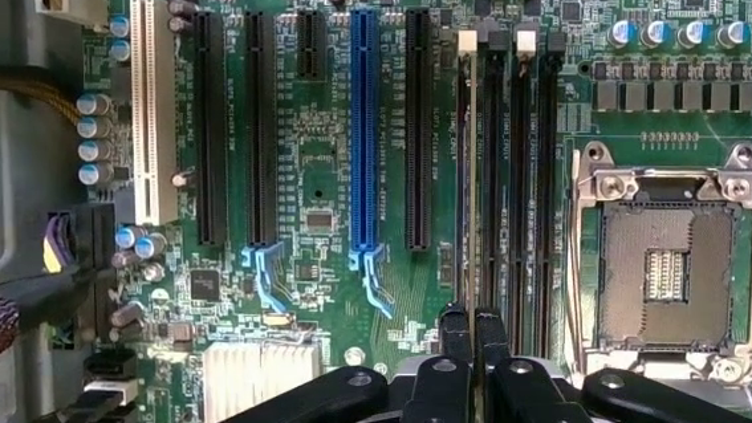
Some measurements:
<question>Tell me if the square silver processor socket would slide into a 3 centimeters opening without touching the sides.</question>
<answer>no</answer>
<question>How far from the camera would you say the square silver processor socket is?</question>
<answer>The depth is 19.9 centimeters.</answer>
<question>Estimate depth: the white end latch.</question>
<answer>18.1 centimeters or so.</answer>
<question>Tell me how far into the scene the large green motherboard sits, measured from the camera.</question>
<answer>Estimated at 20.5 centimeters.</answer>
